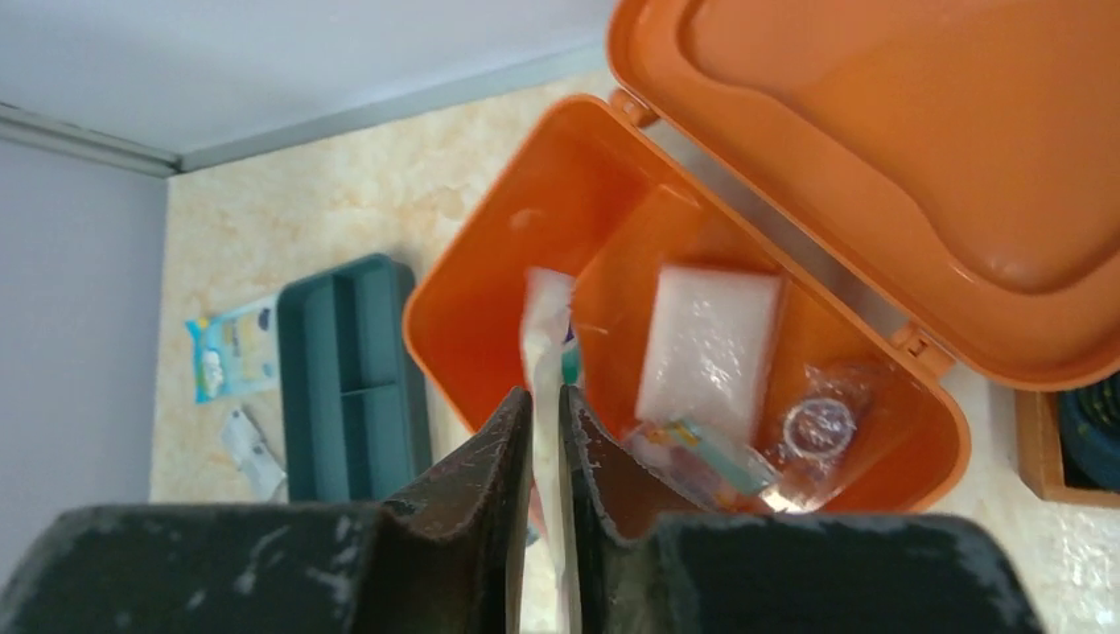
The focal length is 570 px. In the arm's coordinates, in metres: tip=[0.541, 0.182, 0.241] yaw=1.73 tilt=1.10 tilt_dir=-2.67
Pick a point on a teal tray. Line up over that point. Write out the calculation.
Teal tray: at (351, 379)
Going straight down, the gripper lands at: (723, 401)
Offset right in the image ≈ -0.322 m
Offset up in the image ≈ 0.016 m
Image right, in the arm's axes = (cos(yaw), sin(yaw)) = (cos(1.73), sin(1.73)) = (-0.159, 0.987)
Image up, in the arm's axes = (-sin(yaw), cos(yaw)) = (-0.987, -0.159)
Move = offset right × image right + offset up × image up = -0.322 × (-0.159, 0.987) + 0.016 × (-0.987, -0.159) = (0.035, -0.320) m
New position = tip + move = (0.541, 0.182) + (0.035, -0.320) = (0.576, -0.138) m
Length of the move = √(0.035² + (-0.320)²) = 0.322 m
Already lined up (within 0.02 m)? 0.322 ≥ 0.02, so no
